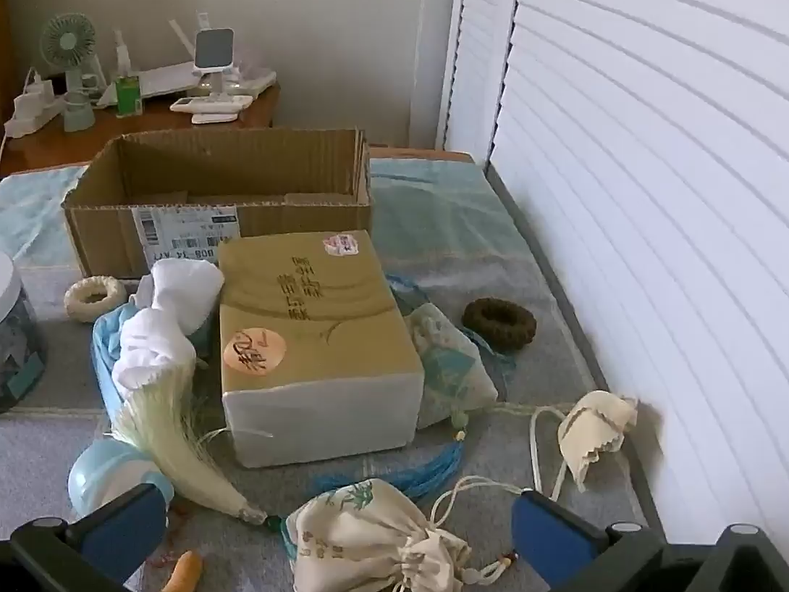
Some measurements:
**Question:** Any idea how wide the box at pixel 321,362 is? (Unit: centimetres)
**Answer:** Probably around 9.2 cm.

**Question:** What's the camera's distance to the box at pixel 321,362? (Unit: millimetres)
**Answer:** 254 mm or so.

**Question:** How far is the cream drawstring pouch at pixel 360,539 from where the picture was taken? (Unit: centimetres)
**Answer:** The cream drawstring pouch at pixel 360,539 sits about 22.3 cm away.

